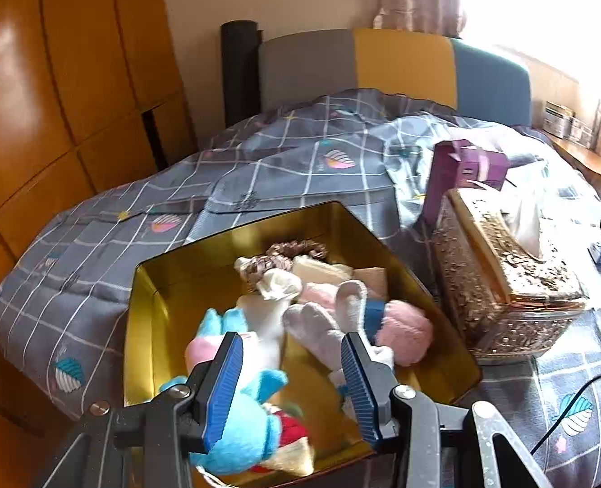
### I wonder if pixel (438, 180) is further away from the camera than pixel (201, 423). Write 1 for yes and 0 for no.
1

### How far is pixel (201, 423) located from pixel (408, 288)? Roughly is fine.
0.23 m

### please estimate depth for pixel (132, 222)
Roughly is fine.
0.49 m

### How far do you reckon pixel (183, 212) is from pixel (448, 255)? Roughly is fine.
0.44 m

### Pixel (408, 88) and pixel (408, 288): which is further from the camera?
Pixel (408, 88)

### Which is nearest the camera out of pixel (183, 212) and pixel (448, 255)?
Pixel (448, 255)

